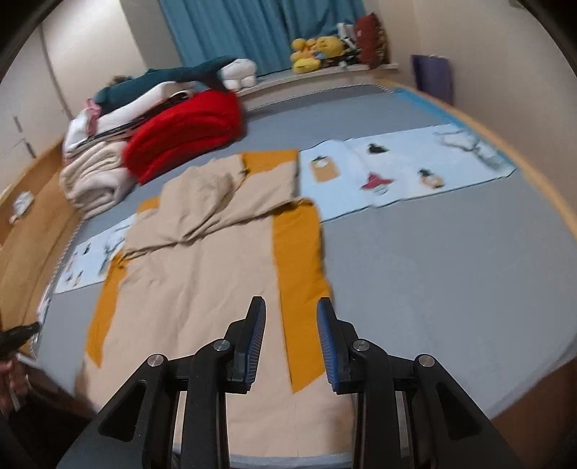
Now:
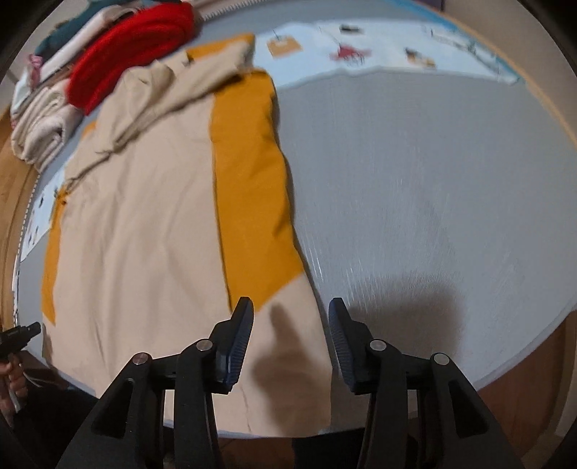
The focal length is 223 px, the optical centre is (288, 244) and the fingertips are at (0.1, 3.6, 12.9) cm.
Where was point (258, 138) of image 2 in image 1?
[312, 268]
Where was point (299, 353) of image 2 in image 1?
[334, 405]
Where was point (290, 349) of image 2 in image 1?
[329, 403]
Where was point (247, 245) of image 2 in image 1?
[305, 344]
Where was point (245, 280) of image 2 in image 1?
[302, 366]
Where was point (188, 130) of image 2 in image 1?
[254, 247]
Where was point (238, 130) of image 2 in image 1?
[296, 258]
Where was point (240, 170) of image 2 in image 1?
[300, 292]
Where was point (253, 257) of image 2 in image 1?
[309, 351]
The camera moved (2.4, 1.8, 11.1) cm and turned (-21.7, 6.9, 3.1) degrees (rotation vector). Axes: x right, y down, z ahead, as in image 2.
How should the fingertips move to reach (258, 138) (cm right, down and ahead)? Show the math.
Same point in image 1: (312, 268)
Lens distortion: too large to triangulate
Depth by eye ≈ 20.0 cm
Right of the camera ≈ -2.9 cm
Down from the camera ≈ -10.4 cm
Offset = (right, down, depth) - fingertips = (-2.9, -10.4, 20.0) - (0.1, 3.6, 12.9) = (-3.0, -14.0, 7.1) cm
Would closing now pinch that exact spot? no
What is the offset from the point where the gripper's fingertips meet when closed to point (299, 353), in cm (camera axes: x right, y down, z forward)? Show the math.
Same point in image 1: (334, 405)
Lens distortion: too large to triangulate
Depth by eye ≈ 13.5 cm
Right of the camera ≈ 0.7 cm
Down from the camera ≈ 7.3 cm
Offset = (right, down, depth) - fingertips = (0.7, 7.3, 13.5) - (0.1, 3.6, 12.9) = (0.6, 3.7, 0.6) cm
Would closing now pinch that exact spot? no
